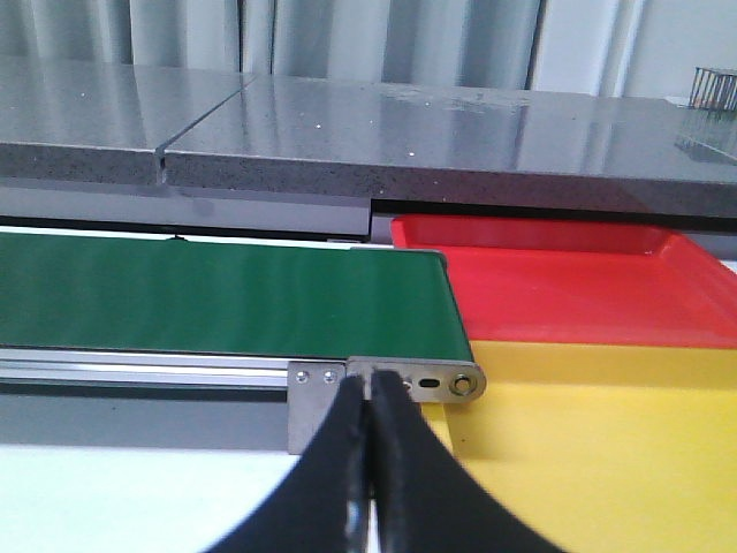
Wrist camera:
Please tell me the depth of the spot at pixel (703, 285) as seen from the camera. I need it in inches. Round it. Estimated at 22 in.
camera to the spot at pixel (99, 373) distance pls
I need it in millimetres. It's roughly 319 mm from the lens.
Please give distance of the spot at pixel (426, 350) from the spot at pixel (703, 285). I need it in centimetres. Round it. Around 38 cm, point to point.
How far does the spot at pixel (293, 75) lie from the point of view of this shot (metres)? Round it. The camera is 1.18 m from the spot at pixel (293, 75).
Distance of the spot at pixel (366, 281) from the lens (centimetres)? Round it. The spot at pixel (366, 281) sits about 41 cm away.
